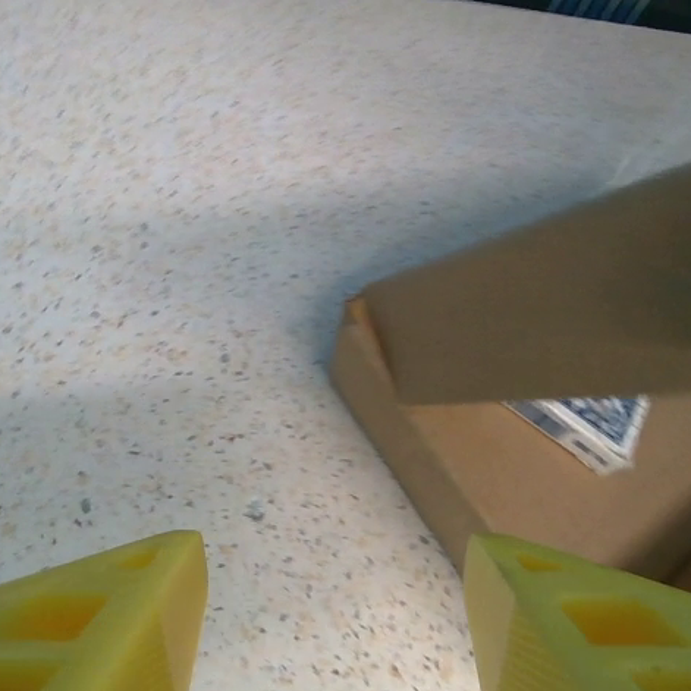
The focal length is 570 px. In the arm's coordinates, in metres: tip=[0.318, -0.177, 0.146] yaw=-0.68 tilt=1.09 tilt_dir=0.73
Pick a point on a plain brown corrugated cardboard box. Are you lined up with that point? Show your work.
Plain brown corrugated cardboard box: pixel (647, 289)
Where the gripper would land if it went straight down: (226, 654)
Offset right in the picture ≈ 0.071 m
Offset up in the picture ≈ 0.062 m
Picture right, in the arm's axes = (cos(yaw), sin(yaw)) = (cos(-0.68), sin(-0.68)) = (0.778, -0.629)
Picture up, in the arm's axes = (-sin(yaw), cos(yaw)) = (0.629, 0.778)
Move = offset right × picture right + offset up × picture up = 0.071 × (0.778, -0.629) + 0.062 × (0.629, 0.778) = (0.094, 0.004) m
New position = tip + move = (0.318, -0.177) + (0.094, 0.004) = (0.412, -0.173) m
Distance to move = √(0.094² + 0.004²) = 0.094 m
Lined up (within 0.02 m)? 0.094 ≥ 0.02, so no
